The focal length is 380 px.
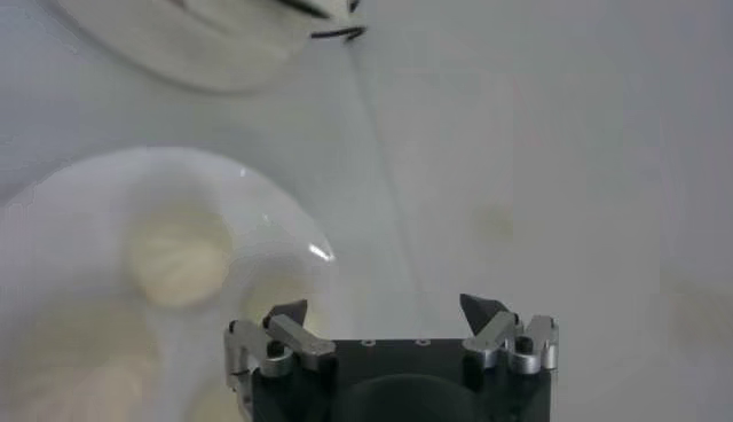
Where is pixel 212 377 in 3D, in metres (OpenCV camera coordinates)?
(-0.126, 0.128, 0.302)

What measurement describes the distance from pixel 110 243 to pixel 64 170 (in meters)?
0.057

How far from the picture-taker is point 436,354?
0.155m

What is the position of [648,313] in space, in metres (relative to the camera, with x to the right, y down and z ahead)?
(0.309, 0.106, 0.413)

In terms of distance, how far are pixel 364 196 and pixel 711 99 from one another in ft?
1.292

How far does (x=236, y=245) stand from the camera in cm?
35.1

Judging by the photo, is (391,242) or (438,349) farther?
(391,242)

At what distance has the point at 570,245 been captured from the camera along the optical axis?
1.490 feet

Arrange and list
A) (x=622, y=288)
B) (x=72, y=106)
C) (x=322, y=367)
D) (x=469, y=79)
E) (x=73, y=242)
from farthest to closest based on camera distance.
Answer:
(x=469, y=79), (x=622, y=288), (x=72, y=106), (x=73, y=242), (x=322, y=367)

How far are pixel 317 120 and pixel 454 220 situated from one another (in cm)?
23.4

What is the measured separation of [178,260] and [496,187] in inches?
15.24

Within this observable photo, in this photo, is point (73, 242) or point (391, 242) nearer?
point (73, 242)

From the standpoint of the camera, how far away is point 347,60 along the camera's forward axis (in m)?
0.606

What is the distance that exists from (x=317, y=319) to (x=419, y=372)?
266 mm

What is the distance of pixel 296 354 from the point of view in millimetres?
155

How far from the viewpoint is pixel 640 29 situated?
0.416 meters

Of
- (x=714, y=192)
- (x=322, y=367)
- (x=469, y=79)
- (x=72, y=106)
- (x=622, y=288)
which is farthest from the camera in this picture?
(x=469, y=79)

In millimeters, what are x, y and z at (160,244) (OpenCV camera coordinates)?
(-167, 21, 300)

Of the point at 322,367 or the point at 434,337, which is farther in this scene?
the point at 434,337

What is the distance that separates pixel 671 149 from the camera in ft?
1.297

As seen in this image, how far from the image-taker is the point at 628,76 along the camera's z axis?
0.417 m

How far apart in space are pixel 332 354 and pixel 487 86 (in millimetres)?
457

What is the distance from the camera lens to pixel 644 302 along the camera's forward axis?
0.414 meters
